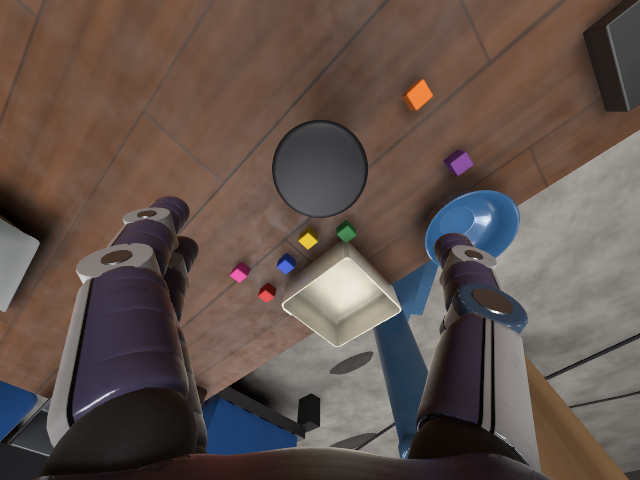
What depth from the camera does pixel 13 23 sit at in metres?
0.248

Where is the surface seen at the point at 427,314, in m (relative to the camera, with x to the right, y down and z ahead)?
(0.747, 0.518, 1.613)

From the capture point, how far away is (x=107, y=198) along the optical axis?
13.46 inches

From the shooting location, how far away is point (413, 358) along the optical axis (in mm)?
876

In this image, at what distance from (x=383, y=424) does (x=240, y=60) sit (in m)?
3.048

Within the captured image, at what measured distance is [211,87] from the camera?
10.76 inches

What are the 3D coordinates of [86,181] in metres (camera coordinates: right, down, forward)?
(-0.332, -0.083, 0.330)

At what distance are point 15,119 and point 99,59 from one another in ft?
0.486

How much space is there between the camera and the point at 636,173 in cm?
113.5

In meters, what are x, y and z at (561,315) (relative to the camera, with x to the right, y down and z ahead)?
(1.663, 0.520, 1.598)

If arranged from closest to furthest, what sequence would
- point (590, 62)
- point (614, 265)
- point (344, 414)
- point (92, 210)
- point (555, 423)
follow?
point (590, 62) < point (92, 210) < point (555, 423) < point (614, 265) < point (344, 414)

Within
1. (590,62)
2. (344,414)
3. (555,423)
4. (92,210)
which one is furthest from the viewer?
(344,414)

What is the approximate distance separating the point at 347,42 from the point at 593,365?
295.0cm

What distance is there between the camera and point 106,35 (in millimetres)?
252

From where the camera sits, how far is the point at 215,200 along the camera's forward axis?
0.341m

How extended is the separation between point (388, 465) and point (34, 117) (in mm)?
487

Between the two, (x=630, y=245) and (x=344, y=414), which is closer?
(x=630, y=245)

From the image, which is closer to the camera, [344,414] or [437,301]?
[437,301]

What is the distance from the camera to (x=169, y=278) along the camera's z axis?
97 mm

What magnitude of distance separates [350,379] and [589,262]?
1.823 meters

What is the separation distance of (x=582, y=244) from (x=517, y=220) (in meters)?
1.618

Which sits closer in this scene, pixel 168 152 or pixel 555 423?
pixel 168 152

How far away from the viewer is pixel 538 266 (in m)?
1.406
